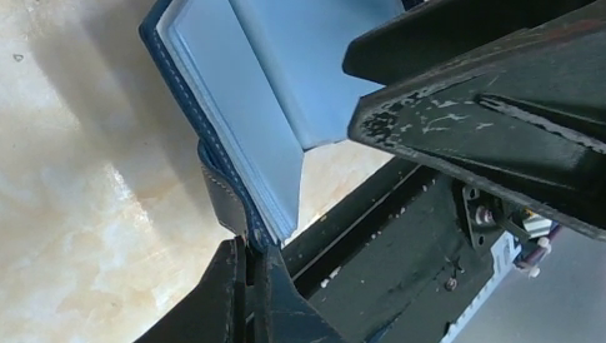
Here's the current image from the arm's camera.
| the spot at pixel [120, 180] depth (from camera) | 0.208 meters. |
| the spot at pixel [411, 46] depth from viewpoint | 0.189 meters. |
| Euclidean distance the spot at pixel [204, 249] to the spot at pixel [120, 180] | 0.054 meters. |
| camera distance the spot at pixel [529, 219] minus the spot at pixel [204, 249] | 0.218 meters. |
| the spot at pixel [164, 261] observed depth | 0.227 meters. |
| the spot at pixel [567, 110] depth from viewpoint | 0.153 meters. |
